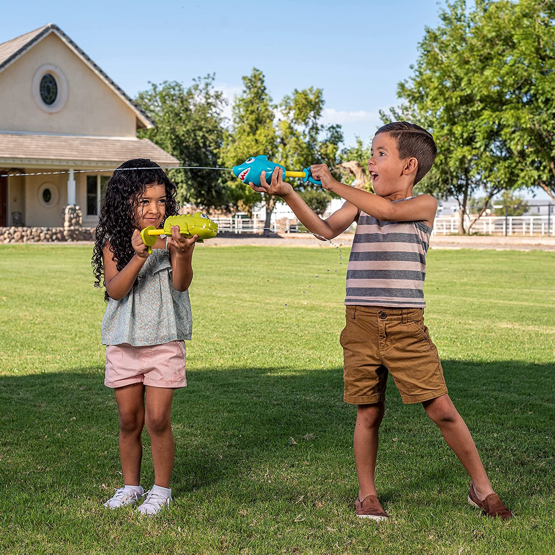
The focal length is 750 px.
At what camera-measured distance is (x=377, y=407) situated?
330 centimetres

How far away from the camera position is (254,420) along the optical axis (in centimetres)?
476

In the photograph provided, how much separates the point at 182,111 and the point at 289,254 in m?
25.2

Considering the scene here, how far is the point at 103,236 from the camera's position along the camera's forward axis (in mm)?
3338

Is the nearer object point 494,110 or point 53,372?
point 53,372

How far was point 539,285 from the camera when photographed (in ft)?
46.5

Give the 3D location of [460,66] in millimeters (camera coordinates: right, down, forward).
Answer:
(7784, -8947, 32000)

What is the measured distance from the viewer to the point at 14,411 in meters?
5.01

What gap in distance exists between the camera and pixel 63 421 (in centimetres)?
475

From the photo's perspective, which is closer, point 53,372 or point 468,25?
point 53,372

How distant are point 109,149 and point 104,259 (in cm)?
2872

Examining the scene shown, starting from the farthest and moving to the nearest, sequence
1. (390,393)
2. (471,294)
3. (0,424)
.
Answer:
(471,294) > (390,393) > (0,424)

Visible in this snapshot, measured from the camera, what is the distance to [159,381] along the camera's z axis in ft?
10.7

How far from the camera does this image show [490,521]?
3.12m

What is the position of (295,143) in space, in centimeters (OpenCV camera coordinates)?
(99, -742, 4169)

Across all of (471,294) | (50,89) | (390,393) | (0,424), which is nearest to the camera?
(0,424)

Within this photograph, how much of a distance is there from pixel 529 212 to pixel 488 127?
2091cm

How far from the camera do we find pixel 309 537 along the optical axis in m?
2.99

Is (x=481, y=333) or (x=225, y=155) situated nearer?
(x=481, y=333)

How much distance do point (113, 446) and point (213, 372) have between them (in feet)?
7.01

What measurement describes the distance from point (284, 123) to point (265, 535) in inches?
1580

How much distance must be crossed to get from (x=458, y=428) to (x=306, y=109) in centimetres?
4054

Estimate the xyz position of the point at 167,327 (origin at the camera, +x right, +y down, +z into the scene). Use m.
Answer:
(-0.47, 0.22, 3.25)
